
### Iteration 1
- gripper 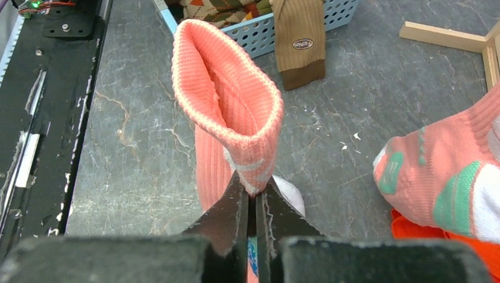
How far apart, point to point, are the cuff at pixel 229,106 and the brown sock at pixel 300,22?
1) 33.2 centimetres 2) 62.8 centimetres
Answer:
1
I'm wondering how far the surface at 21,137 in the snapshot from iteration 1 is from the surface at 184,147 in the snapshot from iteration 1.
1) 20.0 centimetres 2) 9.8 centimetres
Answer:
1

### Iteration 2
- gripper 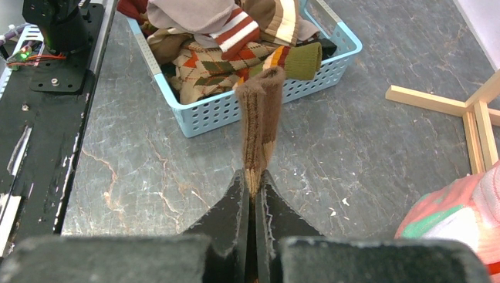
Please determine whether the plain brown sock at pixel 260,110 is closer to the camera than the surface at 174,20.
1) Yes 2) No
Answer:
1

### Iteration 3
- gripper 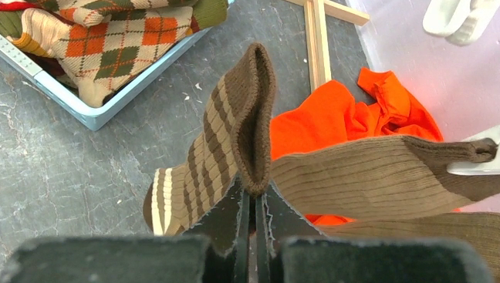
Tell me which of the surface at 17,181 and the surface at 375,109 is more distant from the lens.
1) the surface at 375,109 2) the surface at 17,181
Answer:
1
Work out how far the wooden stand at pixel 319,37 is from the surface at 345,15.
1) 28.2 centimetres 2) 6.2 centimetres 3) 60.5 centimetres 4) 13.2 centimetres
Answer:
4
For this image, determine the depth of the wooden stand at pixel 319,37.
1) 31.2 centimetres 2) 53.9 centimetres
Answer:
2
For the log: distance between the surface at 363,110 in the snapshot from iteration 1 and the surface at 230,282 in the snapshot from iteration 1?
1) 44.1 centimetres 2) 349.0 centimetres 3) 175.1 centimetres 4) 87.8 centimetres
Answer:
1
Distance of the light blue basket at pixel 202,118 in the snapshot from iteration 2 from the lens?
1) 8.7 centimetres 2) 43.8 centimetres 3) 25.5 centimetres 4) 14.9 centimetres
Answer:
2
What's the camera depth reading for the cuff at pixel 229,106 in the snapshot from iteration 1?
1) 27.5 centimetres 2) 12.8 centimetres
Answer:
2
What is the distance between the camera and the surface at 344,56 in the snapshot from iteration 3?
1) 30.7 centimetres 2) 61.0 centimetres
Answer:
2
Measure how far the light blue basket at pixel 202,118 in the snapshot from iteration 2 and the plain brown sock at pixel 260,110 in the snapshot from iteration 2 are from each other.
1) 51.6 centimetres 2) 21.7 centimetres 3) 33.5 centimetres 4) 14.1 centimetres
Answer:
3
